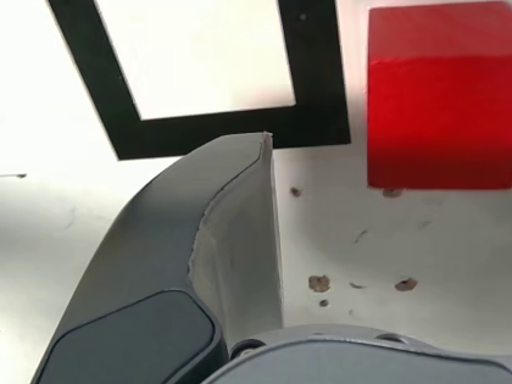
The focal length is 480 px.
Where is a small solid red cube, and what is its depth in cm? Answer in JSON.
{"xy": [455, 68], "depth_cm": 10.9}
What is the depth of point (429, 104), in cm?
11.5
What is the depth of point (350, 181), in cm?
18.7
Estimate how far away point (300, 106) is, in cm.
17.0
